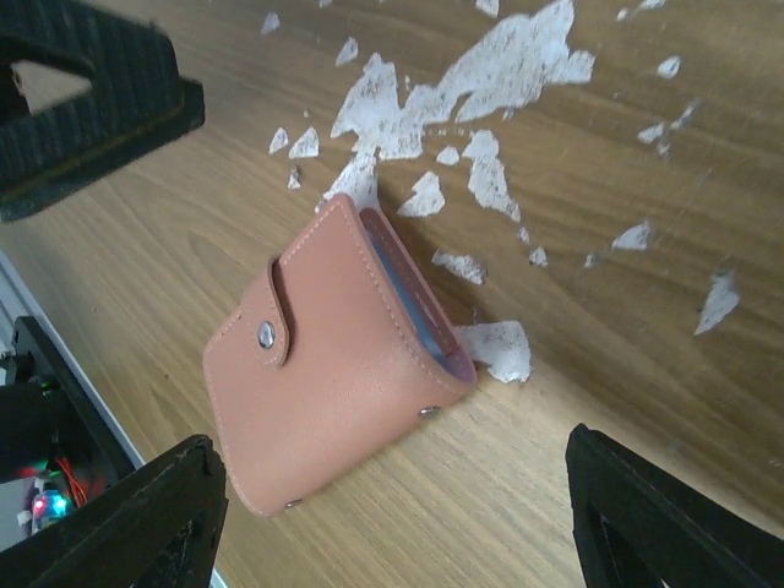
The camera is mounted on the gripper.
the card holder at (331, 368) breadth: 7.4 cm.
